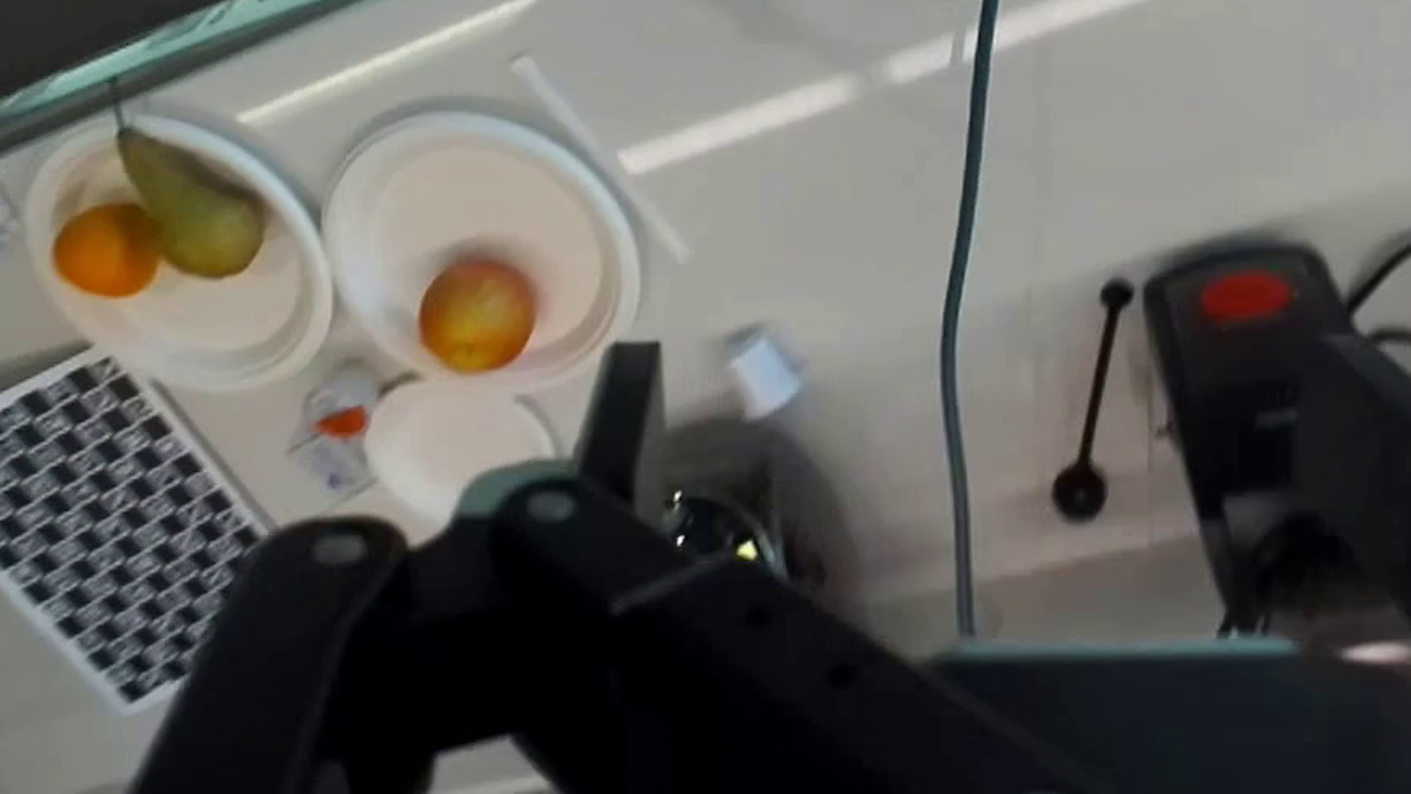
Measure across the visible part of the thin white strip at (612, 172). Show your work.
Physical span: about 17.8 cm
Endpoints: (516, 57), (686, 260)
Span in pixels = sqrt((686 - 516)^2 + (260 - 57)^2) = 265 px
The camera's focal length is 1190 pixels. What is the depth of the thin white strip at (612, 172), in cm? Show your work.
Depth = focal length * physical span / span in pixels = 1190 * 17.8 / 265 = 79.9 cm
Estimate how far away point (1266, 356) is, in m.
0.66
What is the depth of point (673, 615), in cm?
9.1
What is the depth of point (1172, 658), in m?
0.10
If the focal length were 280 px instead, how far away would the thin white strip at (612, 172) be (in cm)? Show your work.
Depth = focal length * physical span / span in pixels = 280 * 17.8 / 265 = 18.8 cm
